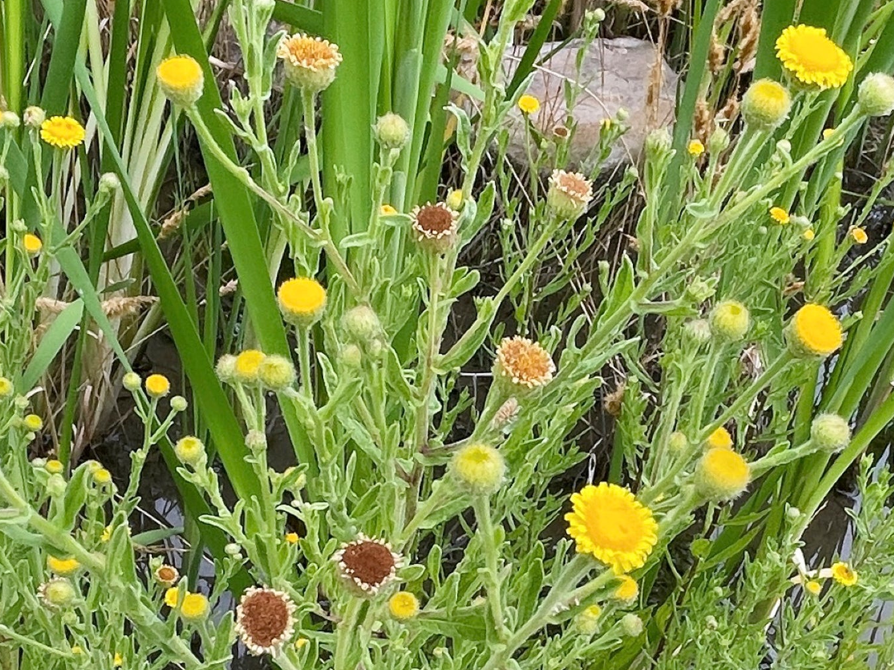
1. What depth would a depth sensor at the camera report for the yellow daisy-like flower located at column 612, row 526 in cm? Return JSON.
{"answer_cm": 32.2}
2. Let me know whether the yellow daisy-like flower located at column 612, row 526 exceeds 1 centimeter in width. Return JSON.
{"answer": true}
